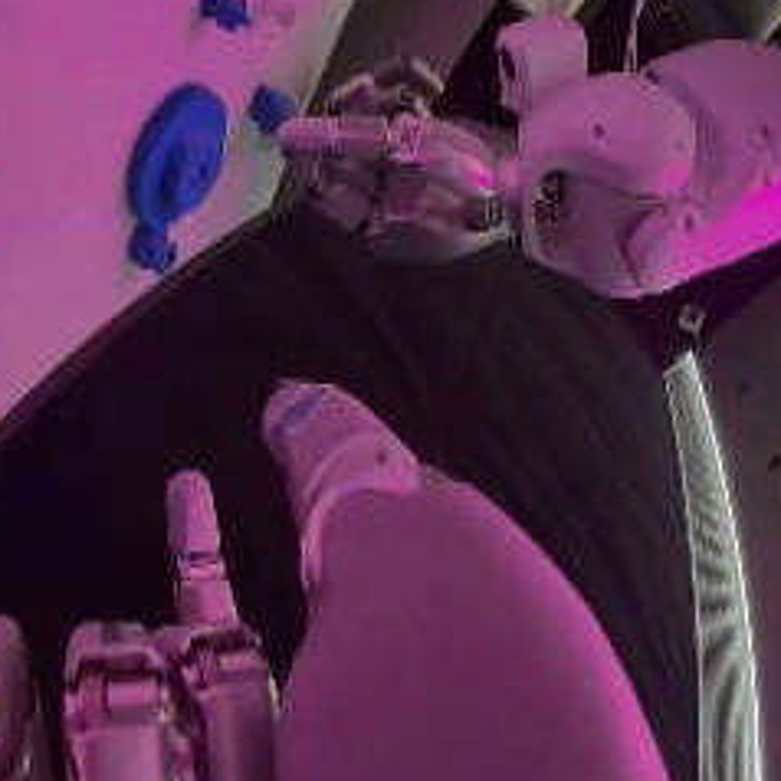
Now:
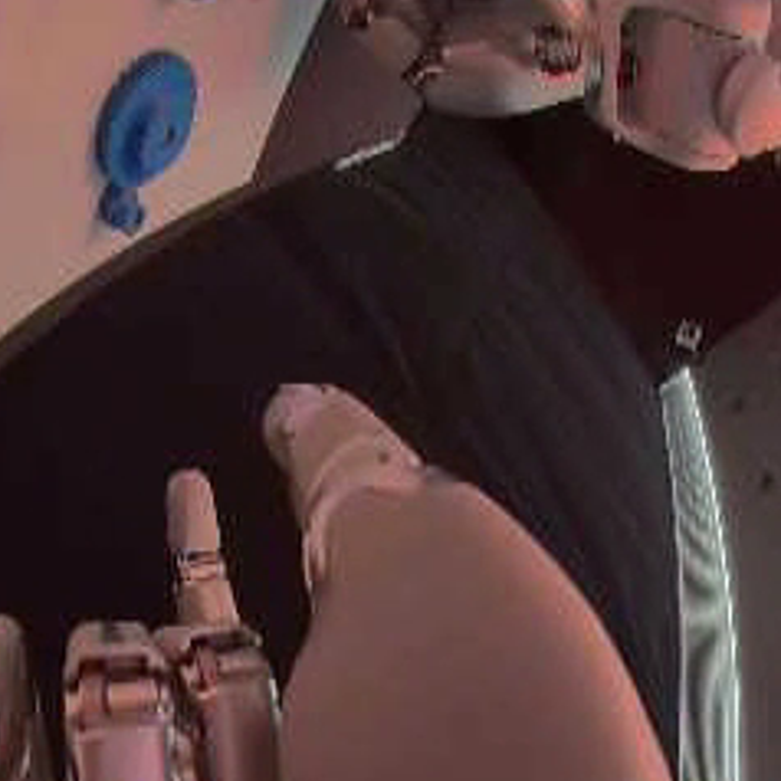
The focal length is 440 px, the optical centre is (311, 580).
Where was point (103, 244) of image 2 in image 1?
[133, 285]
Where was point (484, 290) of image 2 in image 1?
[489, 291]
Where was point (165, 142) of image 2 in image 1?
[197, 178]
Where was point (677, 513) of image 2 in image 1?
[688, 502]
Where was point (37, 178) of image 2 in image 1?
[68, 224]
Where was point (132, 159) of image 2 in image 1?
[164, 197]
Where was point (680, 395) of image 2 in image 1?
[686, 380]
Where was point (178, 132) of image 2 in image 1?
[210, 167]
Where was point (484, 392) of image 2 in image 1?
[495, 395]
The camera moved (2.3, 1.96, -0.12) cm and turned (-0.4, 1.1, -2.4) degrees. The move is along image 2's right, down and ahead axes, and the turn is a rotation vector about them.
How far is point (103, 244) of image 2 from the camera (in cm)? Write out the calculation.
In image 1: (133, 285)
Lens distortion: too large to triangulate
Depth ≈ 21.6 cm
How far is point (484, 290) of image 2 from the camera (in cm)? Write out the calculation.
In image 1: (489, 291)
Lens distortion: too large to triangulate
Depth ≈ 120.7 cm
